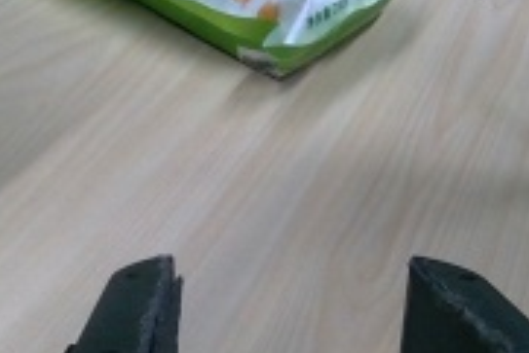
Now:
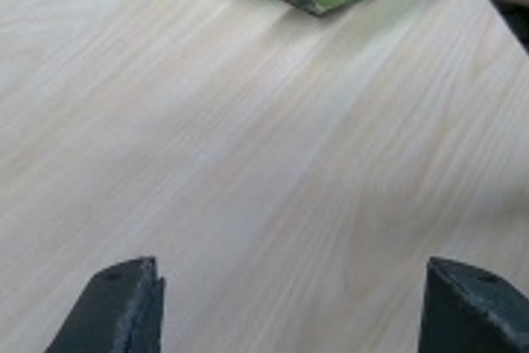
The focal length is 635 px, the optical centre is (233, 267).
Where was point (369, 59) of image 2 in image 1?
[331, 124]
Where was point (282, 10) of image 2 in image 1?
[241, 75]
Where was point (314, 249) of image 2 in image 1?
[278, 344]
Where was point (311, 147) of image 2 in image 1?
[273, 227]
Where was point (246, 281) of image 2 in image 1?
out of view
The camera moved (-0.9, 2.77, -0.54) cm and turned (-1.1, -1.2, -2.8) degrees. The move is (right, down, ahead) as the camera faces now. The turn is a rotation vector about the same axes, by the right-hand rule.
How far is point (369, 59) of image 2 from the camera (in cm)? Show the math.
Same point in image 1: (331, 124)
Lens distortion: small
Corrected for the turn = (331, 124) rotated by (1.1, 1.2, 2.8) degrees = (352, 116)
Shift in y = 116 − 59 = 57 px
Pixels from centre = 116 − 267 = -151 px
Depth = (focal length × move down − pixels from centre × move ahead) ÷ shift = (635 × 2.77 − (-151) × (-0.54)) ÷ 57 = (1758.95 − 81.54) ÷ 57 = 1677.41 ÷ 57 = 29.4 cm
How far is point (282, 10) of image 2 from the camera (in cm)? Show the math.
Same point in image 1: (241, 75)
Lens distortion: small
Corrected for the turn = (241, 75) rotated by (1.1, 1.2, 2.8) degrees = (264, 62)
Shift in y = 62 − 10 = 52 px
Pixels from centre = 62 − 267 = -205 px
Depth = (focal length × move down − pixels from centre × move ahead) ÷ shift = (635 × 2.77 − (-205) × (-0.54)) ÷ 52 = (1758.95 − 110.7) ÷ 52 = 1648.25 ÷ 52 = 31.7 cm
